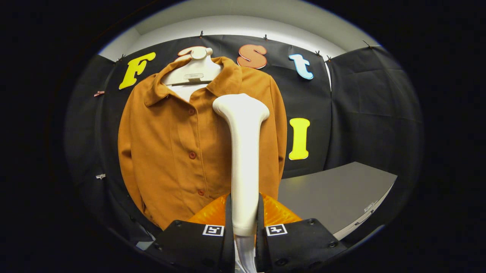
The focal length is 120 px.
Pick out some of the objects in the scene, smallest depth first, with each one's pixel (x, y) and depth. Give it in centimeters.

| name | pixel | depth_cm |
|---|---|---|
| brown button-up jacket | [174, 153] | 22.3 |
| white clothes hanger | [201, 69] | 24.1 |
| orange letter | [251, 55] | 62.4 |
| blue letter | [300, 63] | 68.1 |
| yellow letter | [300, 126] | 74.2 |

